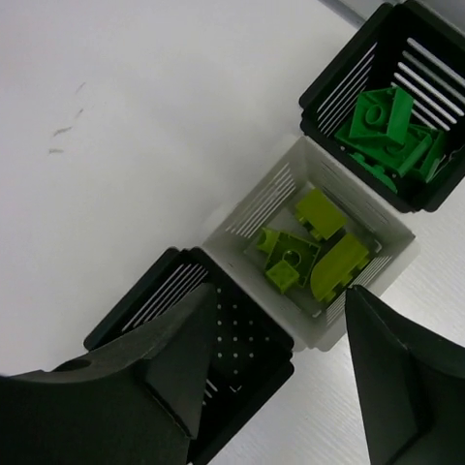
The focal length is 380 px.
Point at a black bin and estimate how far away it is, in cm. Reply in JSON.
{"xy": [406, 47], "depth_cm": 21.1}
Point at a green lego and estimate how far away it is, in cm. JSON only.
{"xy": [315, 210], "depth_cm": 25.8}
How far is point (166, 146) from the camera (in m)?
0.304
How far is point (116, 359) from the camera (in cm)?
7.7
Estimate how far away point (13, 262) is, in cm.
30.8
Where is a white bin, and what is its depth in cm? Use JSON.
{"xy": [304, 169], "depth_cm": 24.1}
